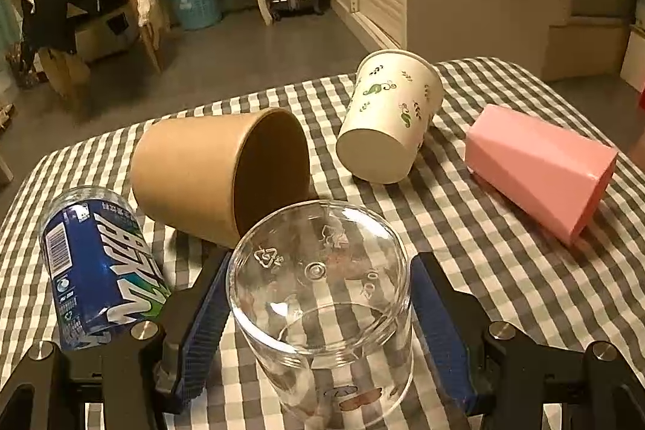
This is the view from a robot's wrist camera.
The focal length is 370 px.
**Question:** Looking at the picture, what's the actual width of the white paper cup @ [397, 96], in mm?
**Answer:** 54 mm

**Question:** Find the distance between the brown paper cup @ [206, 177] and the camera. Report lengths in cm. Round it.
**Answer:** 17 cm

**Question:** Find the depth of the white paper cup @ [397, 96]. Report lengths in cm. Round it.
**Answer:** 24 cm

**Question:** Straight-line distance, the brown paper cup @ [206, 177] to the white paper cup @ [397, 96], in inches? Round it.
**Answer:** 5 in

